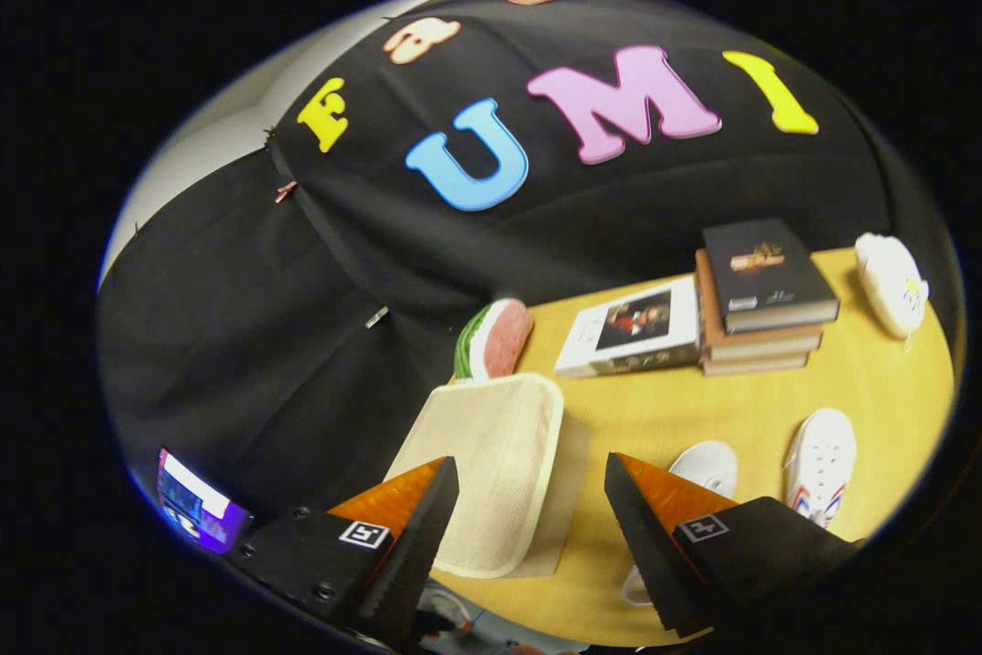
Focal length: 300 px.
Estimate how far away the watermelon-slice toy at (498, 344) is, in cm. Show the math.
Physical size ≈ 15.2 cm
Edges: (463, 329), (521, 354)
Size in pixels = √((521 - 463)² + (354 - 329)²) = 63 px
Distance from the camera = focal length × physical size / size in pixels = 300 × 15.2 / 63 = 72.4 cm
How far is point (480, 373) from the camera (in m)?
0.63
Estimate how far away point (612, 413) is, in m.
0.48
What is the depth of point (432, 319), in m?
1.17
